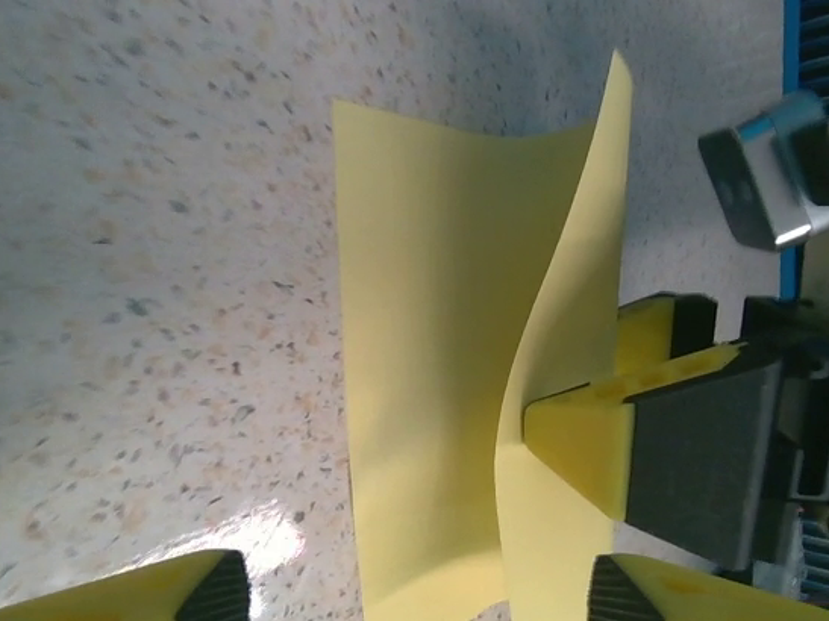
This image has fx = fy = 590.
### Is the gripper lined up with the paper at (479, 241) to within 1cm?
No.

### Find the distance between the paper at (479, 241) and the camera.
Approximately 22.3cm.

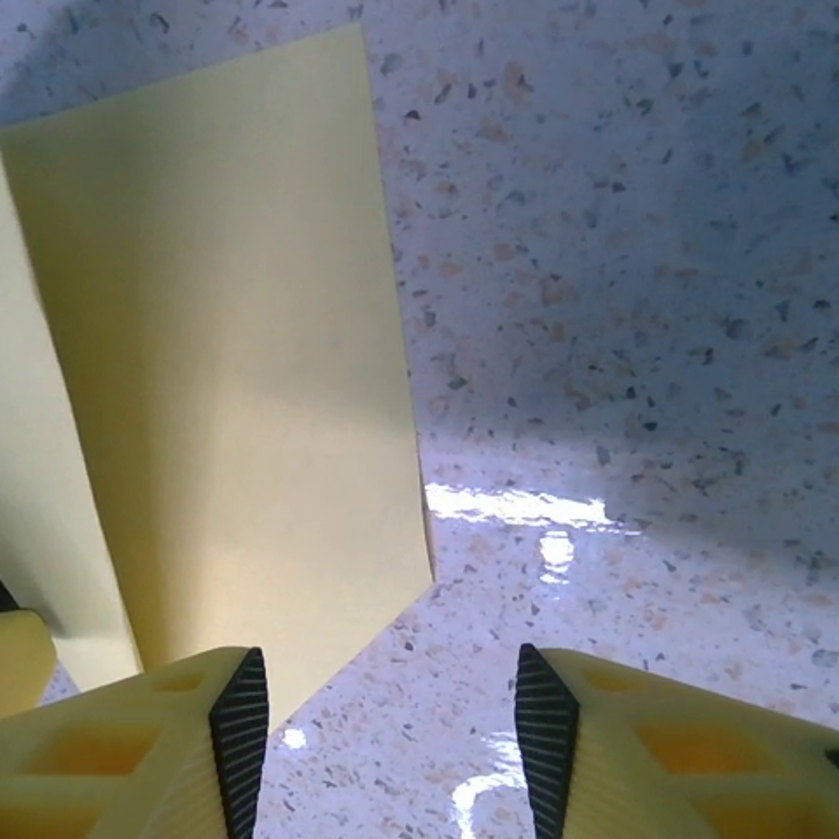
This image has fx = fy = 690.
### Is the gripper lined up with the pale-yellow paper sheet at (163, 429) to within 2.8cm?
No.

### Find the distance between the pale-yellow paper sheet at (163, 429) and the camera.
Approximately 15.4cm.

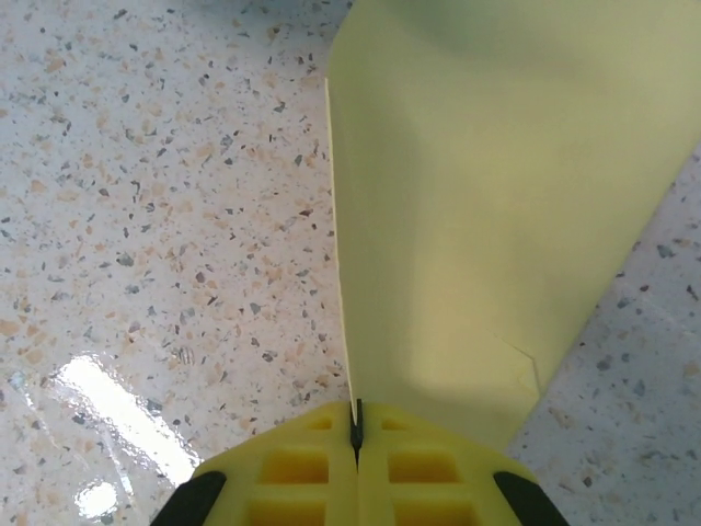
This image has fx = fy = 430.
### Find the distance between the yellow paper at (512, 136) and the camera.
Approximately 11.1cm.

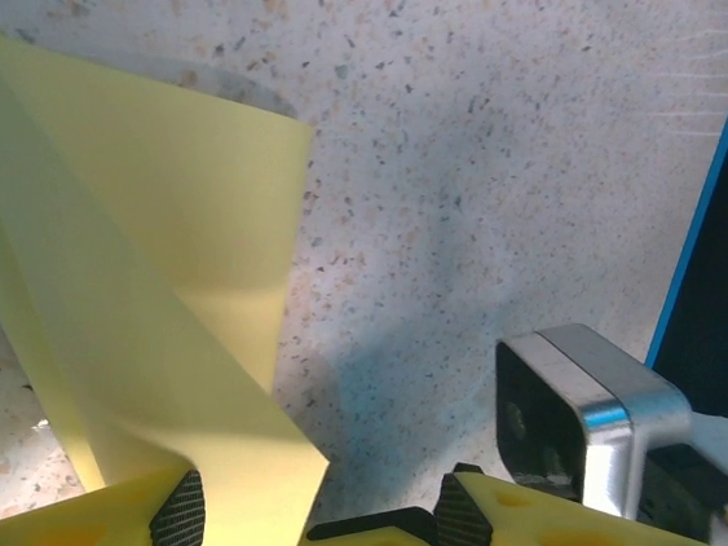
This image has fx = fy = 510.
### Find the distance between the pale-yellow paper sheet at (123, 206) and the camera.
Approximately 9.3cm.

